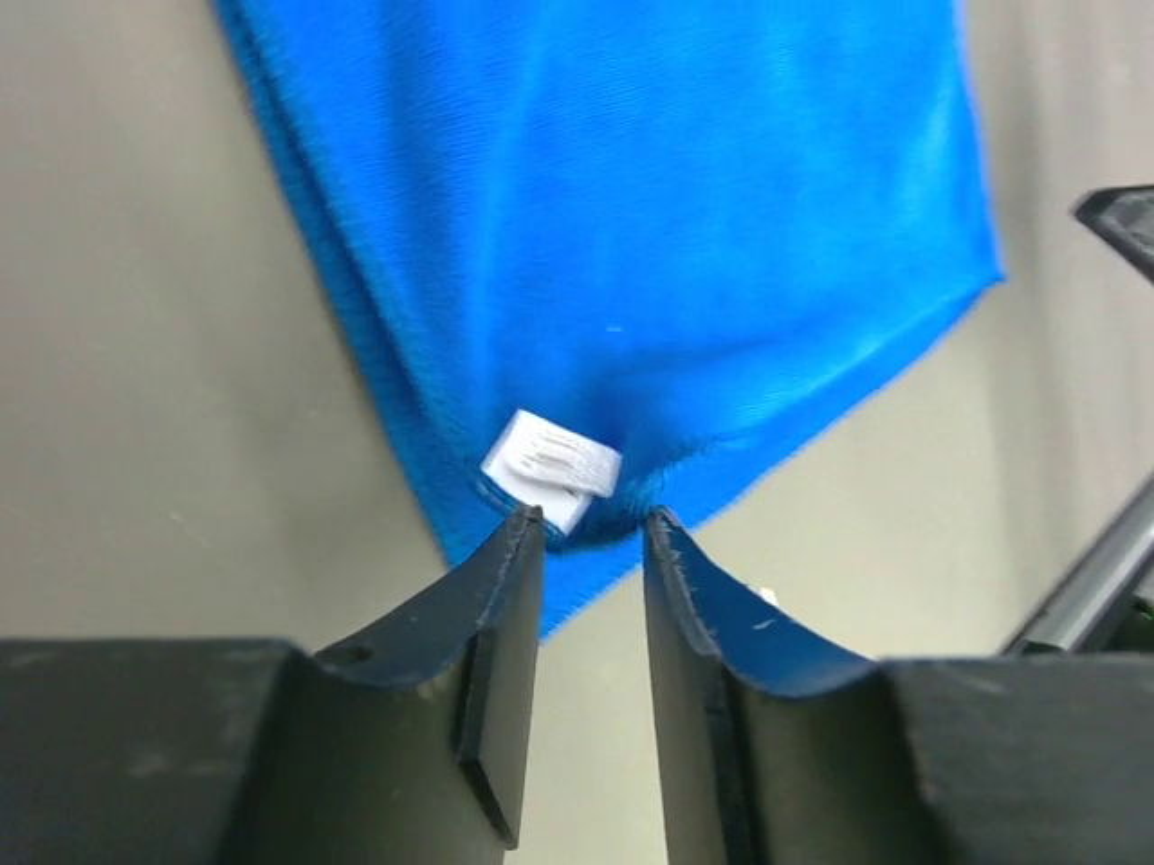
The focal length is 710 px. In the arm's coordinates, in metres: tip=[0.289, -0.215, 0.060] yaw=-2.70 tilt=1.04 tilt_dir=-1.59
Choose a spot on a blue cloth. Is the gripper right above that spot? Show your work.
Blue cloth: at (671, 226)
Going straight down, the gripper lands at: (493, 508)
Error right in the picture ≈ 0.054 m
Error up in the picture ≈ 0.082 m
Picture right, in the arm's axes = (cos(yaw), sin(yaw)) = (cos(-2.70), sin(-2.70)) = (-0.904, -0.427)
Picture up, in the arm's axes = (-sin(yaw), cos(yaw)) = (0.427, -0.904)
Move = error right × picture right + error up × picture up = 0.054 × (-0.904, -0.427) + 0.082 × (0.427, -0.904) = (-0.014, -0.097) m
Goal = tip + move = (0.289, -0.215) + (-0.014, -0.097) = (0.275, -0.312) m
Distance to move = √((-0.014)² + (-0.097)²) = 0.098 m
Lined up (within 0.02 m)? 0.098 ≥ 0.02, so no
